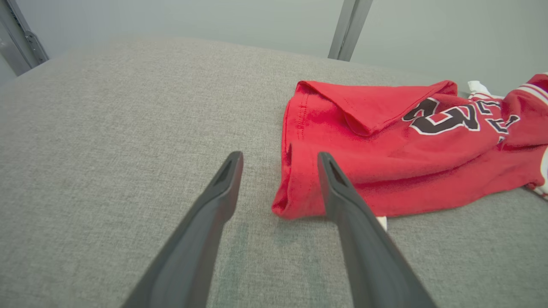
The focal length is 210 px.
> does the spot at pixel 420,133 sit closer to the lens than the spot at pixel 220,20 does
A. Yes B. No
A
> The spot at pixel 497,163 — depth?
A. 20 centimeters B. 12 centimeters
A
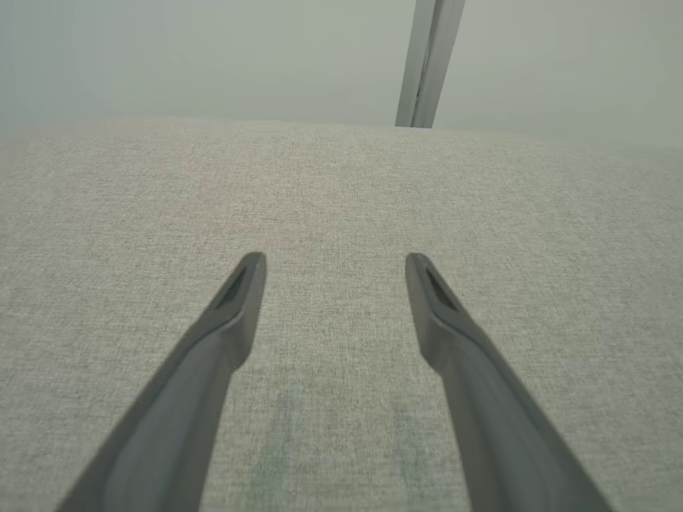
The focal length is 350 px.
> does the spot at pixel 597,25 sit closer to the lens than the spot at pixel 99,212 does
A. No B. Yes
A
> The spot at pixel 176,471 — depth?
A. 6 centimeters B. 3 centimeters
A
